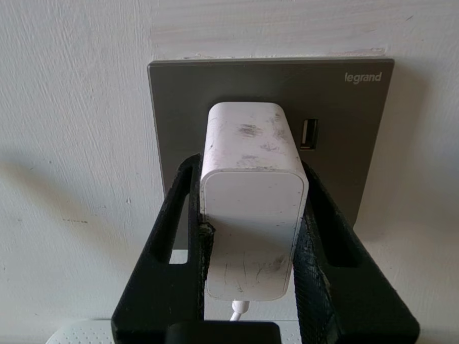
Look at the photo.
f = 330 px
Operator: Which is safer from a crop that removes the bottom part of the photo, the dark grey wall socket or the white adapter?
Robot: the dark grey wall socket
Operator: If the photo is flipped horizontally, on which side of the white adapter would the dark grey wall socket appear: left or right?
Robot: left
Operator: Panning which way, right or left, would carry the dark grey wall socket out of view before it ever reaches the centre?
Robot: left
